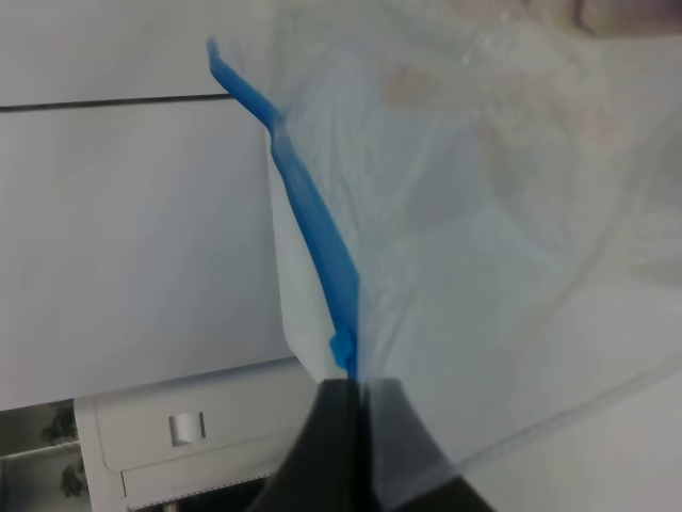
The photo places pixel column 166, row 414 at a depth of 140cm.
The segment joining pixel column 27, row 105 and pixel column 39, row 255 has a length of 17cm.
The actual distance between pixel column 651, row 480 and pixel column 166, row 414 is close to 126cm.
